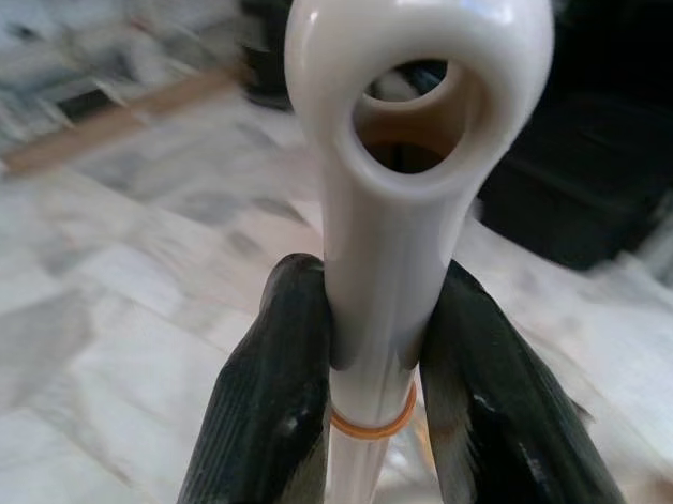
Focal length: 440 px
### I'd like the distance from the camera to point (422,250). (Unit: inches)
2.6 in

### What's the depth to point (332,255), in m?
0.071 m

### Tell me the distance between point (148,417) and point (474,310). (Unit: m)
0.962 m

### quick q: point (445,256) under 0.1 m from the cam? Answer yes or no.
yes

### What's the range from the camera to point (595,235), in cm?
96.6 cm

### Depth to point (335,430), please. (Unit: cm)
11.2 cm

